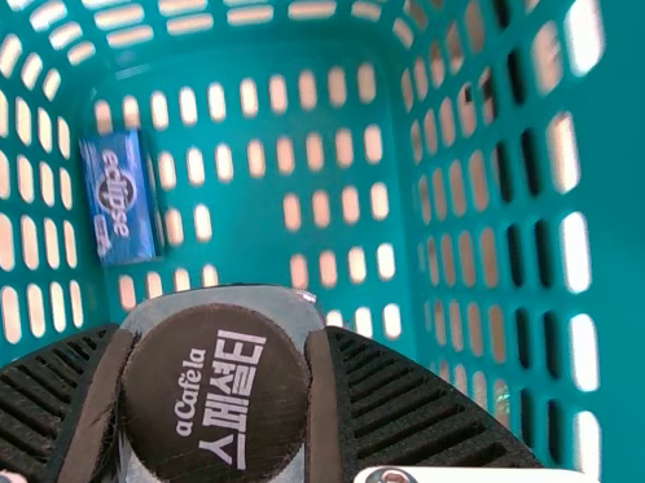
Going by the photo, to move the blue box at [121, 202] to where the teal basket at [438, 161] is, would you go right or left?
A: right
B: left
A

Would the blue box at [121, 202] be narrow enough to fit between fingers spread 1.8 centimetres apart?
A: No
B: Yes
A

